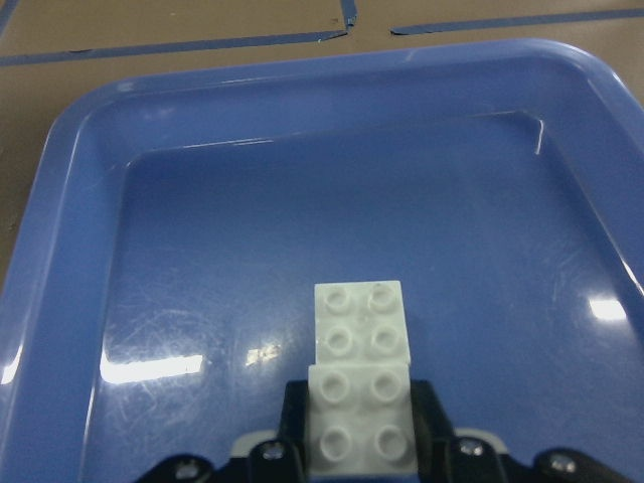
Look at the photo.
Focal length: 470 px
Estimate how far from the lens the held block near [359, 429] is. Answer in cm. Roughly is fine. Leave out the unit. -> 14
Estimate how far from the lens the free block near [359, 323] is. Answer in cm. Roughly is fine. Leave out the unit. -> 16
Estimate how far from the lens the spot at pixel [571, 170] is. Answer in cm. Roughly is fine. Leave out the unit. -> 23
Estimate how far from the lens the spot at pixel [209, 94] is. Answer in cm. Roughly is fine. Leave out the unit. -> 23
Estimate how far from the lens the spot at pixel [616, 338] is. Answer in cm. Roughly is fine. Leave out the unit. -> 18
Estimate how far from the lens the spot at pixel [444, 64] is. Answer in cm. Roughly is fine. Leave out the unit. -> 23
